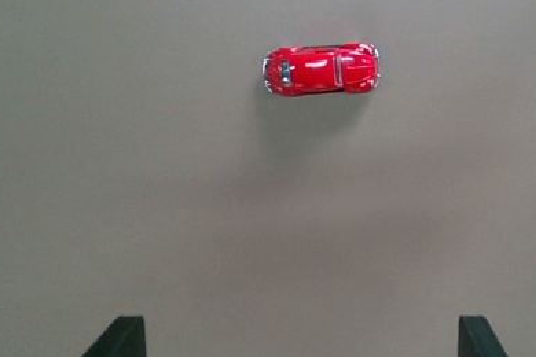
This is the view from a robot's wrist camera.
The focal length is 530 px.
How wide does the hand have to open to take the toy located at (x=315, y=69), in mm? 44
